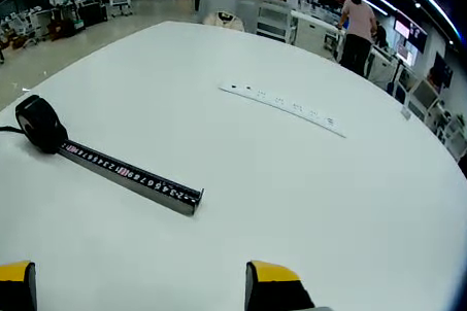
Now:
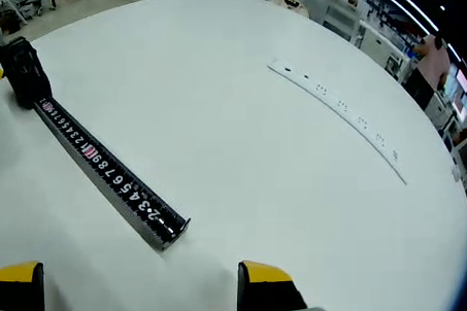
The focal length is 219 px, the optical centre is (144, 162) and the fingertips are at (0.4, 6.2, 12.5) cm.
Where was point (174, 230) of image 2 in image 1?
[195, 199]
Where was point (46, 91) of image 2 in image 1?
[64, 137]
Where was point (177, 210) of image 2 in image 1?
[194, 188]
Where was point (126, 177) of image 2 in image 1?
[156, 180]
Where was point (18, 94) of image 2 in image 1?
[38, 144]
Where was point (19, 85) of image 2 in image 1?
[39, 138]
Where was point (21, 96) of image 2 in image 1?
[43, 145]
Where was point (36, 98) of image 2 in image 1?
[58, 144]
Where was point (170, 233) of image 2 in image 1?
[193, 201]
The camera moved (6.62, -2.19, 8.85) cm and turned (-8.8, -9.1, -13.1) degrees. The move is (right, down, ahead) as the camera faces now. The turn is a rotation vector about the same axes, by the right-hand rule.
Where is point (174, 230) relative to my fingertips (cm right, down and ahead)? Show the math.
Match in image 1: (195, 199)
Lens distortion: small
Without the rotation = (195, 199) rotated by (8.8, 9.1, 13.1) degrees = (225, 181)
Shift in x = 225 - 174 = 51 px
Pixels from centre = 225 - 144 = 81 px
Depth = (focal length · move right - pixels from centre · move ahead) / shift = (219 · 6.62 - 81 · 8.85) / 51 = (1449.78 - 716.85) / 51 = 732.93 / 51 = 14.4 cm
Right of the camera ≈ 2.1 cm
Down from the camera ≈ 4.7 cm
Offset = (right, down, depth) - fingertips = (2.1, 4.7, 14.4) - (0.4, 6.2, 12.5) = (1.7, -1.5, 1.9) cm
Between the fingers? no
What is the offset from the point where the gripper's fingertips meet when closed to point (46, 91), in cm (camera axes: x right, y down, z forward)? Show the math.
Match in image 1: (64, 137)
Lens distortion: too large to triangulate
Estimated depth ≈ 24.1 cm
Right of the camera ≈ -12.0 cm
Down from the camera ≈ -8.8 cm
Offset = (right, down, depth) - fingertips = (-12.0, -8.8, 24.1) - (0.4, 6.2, 12.5) = (-12.4, -15.0, 11.6) cm
Between the fingers? no
